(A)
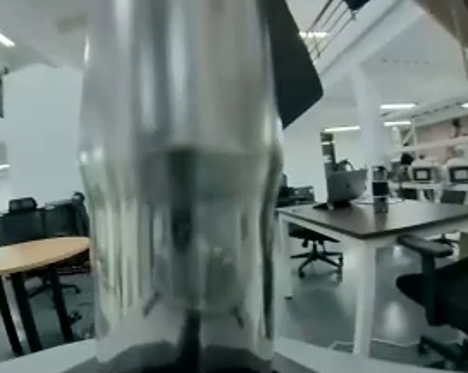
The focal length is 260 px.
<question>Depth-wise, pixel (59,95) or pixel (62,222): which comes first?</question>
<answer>Pixel (62,222).</answer>
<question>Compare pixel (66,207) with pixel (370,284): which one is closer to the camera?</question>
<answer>Pixel (370,284).</answer>
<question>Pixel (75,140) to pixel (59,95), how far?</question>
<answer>0.89 metres.</answer>
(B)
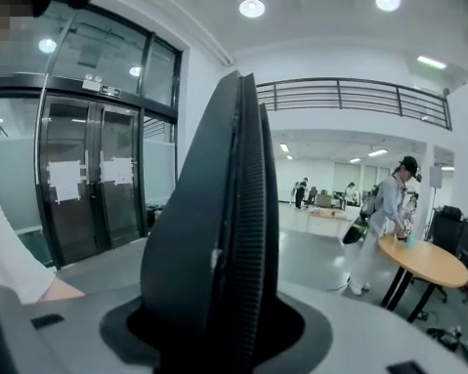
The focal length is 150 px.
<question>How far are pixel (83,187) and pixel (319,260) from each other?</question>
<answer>3.89 metres.</answer>
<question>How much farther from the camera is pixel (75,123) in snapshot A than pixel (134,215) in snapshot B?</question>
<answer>1.32 metres.</answer>
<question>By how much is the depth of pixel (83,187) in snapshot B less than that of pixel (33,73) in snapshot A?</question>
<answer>2.10 metres.</answer>
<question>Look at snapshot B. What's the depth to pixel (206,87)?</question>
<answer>3.60 metres.</answer>
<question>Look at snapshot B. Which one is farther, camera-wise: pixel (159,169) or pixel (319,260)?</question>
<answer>Pixel (159,169).</answer>
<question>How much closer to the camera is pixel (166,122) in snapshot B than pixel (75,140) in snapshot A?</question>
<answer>0.66 metres.</answer>
